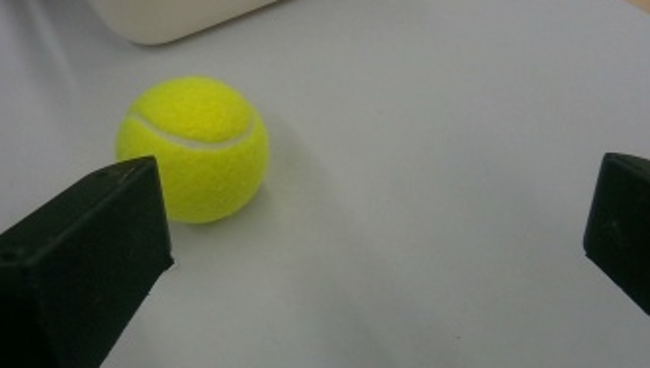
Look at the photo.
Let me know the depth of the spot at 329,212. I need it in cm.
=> 22.1 cm.
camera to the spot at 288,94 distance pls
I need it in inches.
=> Depth: 10.8 in.
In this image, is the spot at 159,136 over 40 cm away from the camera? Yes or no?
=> no
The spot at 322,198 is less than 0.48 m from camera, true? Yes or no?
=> yes
